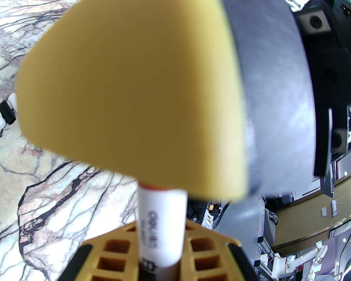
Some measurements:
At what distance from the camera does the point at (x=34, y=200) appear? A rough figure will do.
Along the camera's viewing axis, the point at (x=34, y=200) is 7 inches out.

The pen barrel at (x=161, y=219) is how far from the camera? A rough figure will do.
The camera is separated from the pen barrel at (x=161, y=219) by 2 inches.

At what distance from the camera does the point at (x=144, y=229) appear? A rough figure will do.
From the lens, the point at (x=144, y=229) is about 2 inches away.

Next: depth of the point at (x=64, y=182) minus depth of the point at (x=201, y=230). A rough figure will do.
From the camera, the point at (x=64, y=182) is more distant than the point at (x=201, y=230) by 5 inches.

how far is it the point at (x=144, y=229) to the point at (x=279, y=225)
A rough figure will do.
The straight-line distance between the point at (x=144, y=229) and the point at (x=279, y=225) is 134 inches.

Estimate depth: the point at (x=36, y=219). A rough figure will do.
The distance between the lens and the point at (x=36, y=219) is 6 inches.

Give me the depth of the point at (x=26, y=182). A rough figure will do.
The point at (x=26, y=182) has a depth from the camera of 7 inches.

